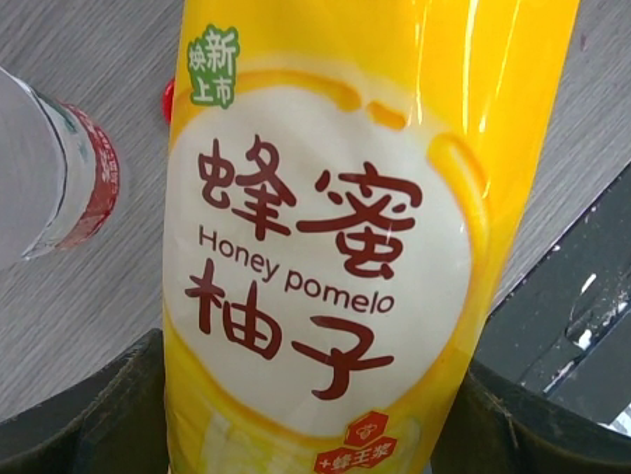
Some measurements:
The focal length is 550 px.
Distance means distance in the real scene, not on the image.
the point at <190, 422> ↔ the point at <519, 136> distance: 76 millimeters
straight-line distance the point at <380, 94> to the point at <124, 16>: 243 millimeters
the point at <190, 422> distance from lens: 102 millimeters
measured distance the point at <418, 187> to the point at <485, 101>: 14 millimeters
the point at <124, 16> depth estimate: 273 millimeters
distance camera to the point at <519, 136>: 78 millimeters
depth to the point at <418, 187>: 73 millimeters
